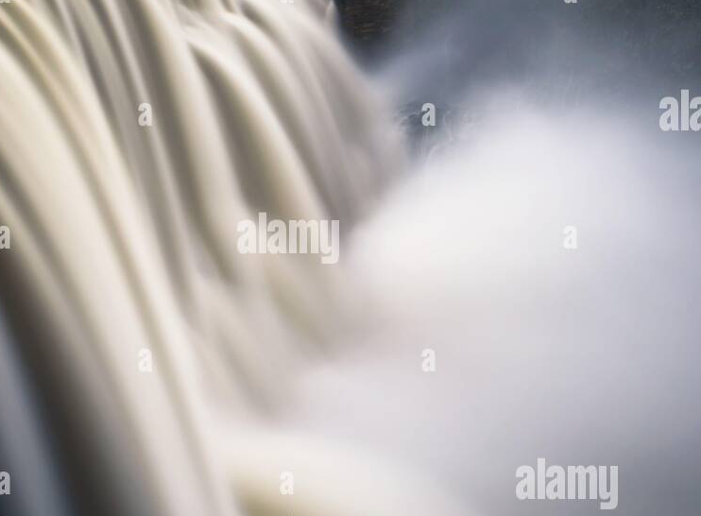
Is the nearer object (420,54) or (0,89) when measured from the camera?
(0,89)

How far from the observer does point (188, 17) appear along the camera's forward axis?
63.5ft

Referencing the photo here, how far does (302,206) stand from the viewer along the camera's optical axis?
58.2 ft

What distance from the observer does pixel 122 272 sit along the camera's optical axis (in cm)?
1242

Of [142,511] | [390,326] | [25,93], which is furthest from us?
[390,326]

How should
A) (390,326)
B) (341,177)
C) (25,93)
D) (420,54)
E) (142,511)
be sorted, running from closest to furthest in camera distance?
1. (142,511)
2. (25,93)
3. (390,326)
4. (341,177)
5. (420,54)

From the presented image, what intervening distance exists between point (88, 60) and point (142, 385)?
792 cm

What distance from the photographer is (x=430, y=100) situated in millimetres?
22598

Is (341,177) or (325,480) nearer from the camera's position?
(325,480)

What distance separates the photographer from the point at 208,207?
1547 cm

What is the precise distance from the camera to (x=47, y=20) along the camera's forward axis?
16.0 m

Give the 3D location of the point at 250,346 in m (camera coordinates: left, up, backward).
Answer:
(1.72, -1.52, -13.71)

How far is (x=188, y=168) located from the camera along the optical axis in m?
15.8

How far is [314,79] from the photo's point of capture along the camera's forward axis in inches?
828

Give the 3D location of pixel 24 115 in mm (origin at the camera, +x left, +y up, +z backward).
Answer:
(5495, 2394, -13251)

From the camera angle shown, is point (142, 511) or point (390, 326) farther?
point (390, 326)

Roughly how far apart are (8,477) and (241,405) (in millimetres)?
3872

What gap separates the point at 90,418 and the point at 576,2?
54.8 feet

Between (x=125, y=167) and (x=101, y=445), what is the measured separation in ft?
19.9

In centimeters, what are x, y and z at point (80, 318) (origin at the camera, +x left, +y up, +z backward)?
(384, -87, -1120)

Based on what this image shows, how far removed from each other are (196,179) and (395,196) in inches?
245

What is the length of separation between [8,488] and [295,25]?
51.9ft

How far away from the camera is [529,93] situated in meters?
22.2
